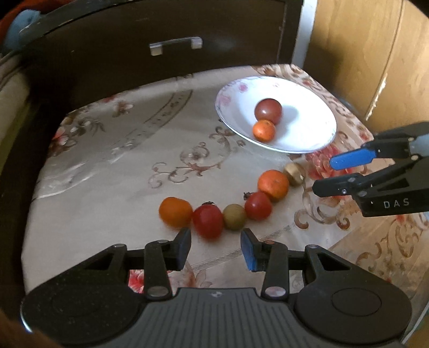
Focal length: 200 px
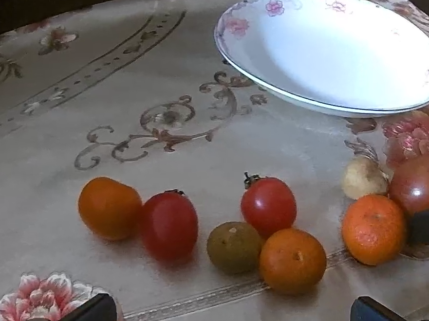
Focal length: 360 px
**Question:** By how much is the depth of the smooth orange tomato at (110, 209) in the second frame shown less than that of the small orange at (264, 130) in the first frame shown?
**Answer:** 74 millimeters

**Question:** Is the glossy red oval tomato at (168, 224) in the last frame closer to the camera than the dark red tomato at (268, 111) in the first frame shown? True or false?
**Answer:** true

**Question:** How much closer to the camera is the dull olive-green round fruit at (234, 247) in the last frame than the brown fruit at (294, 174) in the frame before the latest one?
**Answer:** 56 millimeters

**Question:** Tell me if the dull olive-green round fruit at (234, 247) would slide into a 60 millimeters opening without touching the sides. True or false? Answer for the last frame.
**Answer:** true

